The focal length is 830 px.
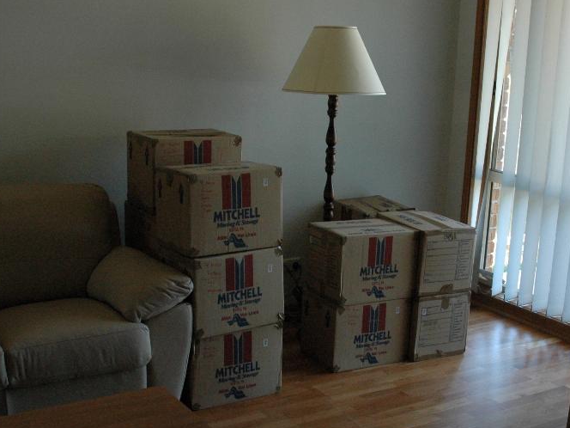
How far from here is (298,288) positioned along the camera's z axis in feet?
13.8

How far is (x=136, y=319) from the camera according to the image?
118 inches

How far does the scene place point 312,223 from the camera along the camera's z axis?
376 cm

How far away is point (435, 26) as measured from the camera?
4.53 m

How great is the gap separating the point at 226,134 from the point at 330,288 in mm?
798

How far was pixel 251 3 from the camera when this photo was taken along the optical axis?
12.9 ft

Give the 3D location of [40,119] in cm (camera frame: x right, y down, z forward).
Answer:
(-101, -39, 356)

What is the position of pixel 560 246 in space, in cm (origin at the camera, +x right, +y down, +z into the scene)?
(137, 16, 407)

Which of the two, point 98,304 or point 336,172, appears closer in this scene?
point 98,304

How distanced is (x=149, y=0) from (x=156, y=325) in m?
1.47

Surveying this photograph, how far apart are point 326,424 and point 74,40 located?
1.89 metres

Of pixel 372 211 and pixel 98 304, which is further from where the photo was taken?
pixel 372 211

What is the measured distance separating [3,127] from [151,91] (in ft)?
2.12

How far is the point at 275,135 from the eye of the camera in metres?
4.12

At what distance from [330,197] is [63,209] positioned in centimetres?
131

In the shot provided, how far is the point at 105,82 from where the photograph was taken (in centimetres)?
366

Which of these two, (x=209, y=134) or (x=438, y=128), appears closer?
(x=209, y=134)

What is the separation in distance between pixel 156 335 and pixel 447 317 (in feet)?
4.76

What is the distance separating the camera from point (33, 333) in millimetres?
2850

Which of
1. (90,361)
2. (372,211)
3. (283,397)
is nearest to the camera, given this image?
(90,361)

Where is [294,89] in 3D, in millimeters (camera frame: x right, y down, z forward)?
(42, -542, 3703)

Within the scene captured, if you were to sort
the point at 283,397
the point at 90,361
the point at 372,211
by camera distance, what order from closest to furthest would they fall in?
the point at 90,361, the point at 283,397, the point at 372,211

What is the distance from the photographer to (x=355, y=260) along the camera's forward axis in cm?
356
